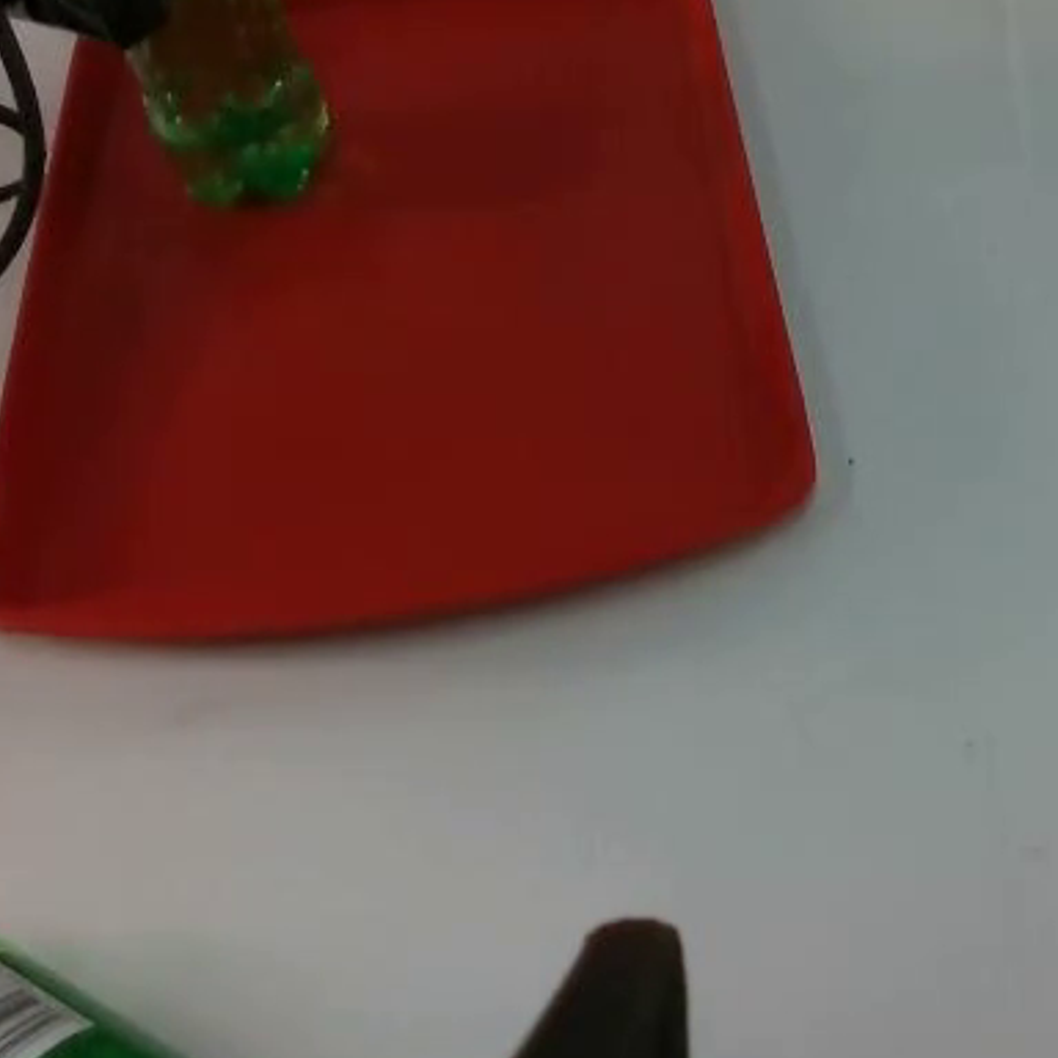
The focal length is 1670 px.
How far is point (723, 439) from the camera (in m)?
0.535
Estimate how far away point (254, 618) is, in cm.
47.7
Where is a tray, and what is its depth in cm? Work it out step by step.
Position in the image: (431, 362)
Opposite edges: (13, 334), (752, 192)
Size in pixels = sqrt((752 - 13)^2 + (334 - 192)^2) = 753 px
Real size: about 25.7 cm
Distance from the camera = focal length * real size / size in pixels = 1670 * 25.7 / 753 = 57.0 cm
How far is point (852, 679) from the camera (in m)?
0.473
